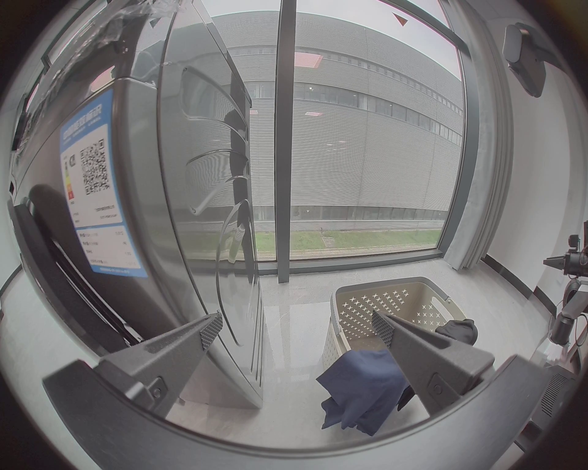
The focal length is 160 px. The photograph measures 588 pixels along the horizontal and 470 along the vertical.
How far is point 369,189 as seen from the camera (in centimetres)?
89.7

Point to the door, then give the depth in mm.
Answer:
[208, 214], 152 mm

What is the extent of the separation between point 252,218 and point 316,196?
0.537 m

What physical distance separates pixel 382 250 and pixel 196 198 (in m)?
1.267

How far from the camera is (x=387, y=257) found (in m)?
1.091

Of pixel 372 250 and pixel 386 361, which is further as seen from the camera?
pixel 372 250

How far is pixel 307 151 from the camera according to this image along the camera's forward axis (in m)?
0.768

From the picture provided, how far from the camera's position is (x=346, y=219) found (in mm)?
968

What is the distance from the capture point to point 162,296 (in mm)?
85

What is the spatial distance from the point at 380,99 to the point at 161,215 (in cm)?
111.8

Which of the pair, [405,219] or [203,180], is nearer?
[203,180]

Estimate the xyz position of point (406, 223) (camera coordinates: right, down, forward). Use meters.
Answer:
(0.848, -0.089, 1.044)

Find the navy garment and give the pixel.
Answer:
(361, 392)

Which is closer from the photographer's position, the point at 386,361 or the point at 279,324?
the point at 386,361

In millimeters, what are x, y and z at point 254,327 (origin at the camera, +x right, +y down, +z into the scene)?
(-103, 244, 379)

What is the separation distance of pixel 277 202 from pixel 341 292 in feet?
1.540

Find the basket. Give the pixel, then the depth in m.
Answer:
(379,306), 0.477 m

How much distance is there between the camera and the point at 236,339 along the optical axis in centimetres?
21.8

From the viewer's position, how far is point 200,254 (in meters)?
0.133

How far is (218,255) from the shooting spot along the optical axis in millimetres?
180
